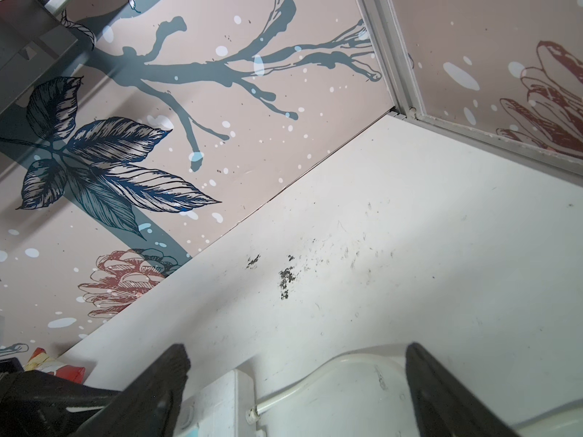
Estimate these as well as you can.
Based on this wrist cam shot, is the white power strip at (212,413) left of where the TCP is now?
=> yes
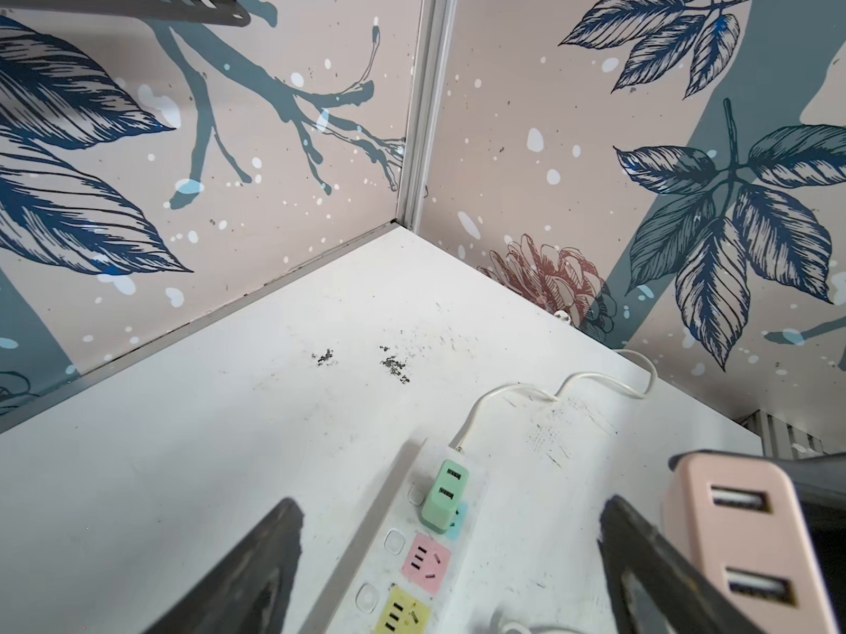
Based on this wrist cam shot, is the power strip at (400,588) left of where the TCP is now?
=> yes
